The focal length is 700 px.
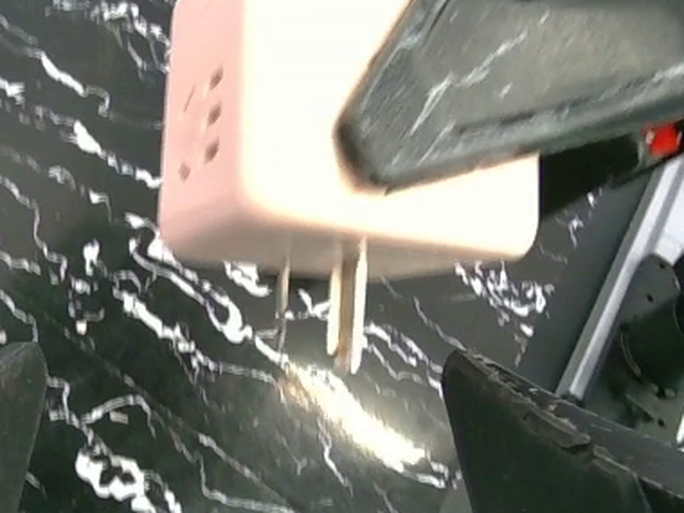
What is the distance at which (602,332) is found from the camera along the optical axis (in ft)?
1.87

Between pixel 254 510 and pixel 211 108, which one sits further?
pixel 254 510

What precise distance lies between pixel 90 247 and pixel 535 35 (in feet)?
1.34

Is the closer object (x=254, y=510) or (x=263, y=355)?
(x=254, y=510)

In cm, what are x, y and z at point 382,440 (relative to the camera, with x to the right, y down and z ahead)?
(2.6, 12.2, 46.7)

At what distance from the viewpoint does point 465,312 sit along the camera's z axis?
21.39 inches

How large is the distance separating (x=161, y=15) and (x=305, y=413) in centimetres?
37.0

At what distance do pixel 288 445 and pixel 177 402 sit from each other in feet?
0.25

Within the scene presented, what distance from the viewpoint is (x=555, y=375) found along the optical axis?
54.5cm

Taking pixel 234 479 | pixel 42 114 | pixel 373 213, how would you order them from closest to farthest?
pixel 373 213
pixel 234 479
pixel 42 114

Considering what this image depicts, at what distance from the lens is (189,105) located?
0.12 meters

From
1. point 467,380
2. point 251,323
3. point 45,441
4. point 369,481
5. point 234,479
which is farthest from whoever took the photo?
point 251,323

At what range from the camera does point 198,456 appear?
420 millimetres

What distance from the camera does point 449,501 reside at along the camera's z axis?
0.46 meters

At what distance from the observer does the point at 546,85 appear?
4.34 inches

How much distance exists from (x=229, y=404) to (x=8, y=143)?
0.821ft

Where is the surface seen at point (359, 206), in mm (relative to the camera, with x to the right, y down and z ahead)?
(2, -7, 106)

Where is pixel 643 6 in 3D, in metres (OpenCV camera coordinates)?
(0.048, -0.040, 0.119)

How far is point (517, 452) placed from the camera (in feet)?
0.38

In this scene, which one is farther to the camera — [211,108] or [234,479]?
[234,479]

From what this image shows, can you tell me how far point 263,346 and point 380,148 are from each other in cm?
38.5

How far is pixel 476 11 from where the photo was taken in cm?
10.9

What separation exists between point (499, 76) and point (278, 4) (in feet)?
0.11
